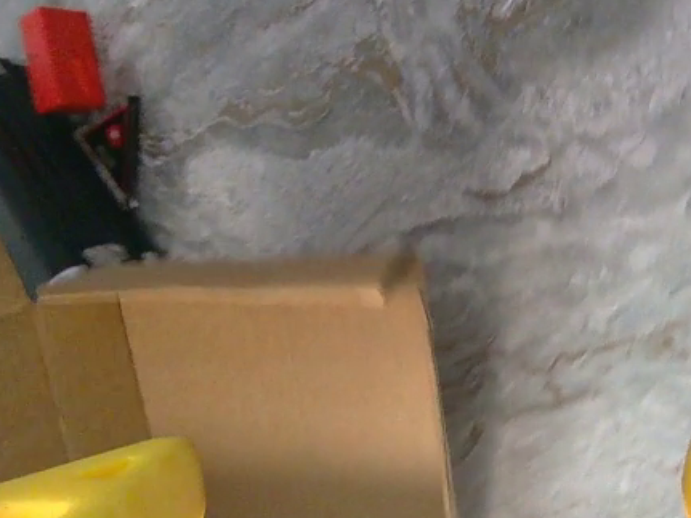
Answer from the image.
Q1. For the small red block, what's the left/right correction for the gripper? (Unit: centimetres) Reply in plain English.
A1. For the small red block: 22.7 centimetres to the left.

Q2. How much approach distance remains between the fingertips and the small red block? (Unit: centimetres) Reply in plain English.
A2. About 31.6 centimetres.

Q3. Is the gripper going to be short of the box @ (294,364) even after moving 20 centimetres in the direction it points? Answer yes or no.
A3. no

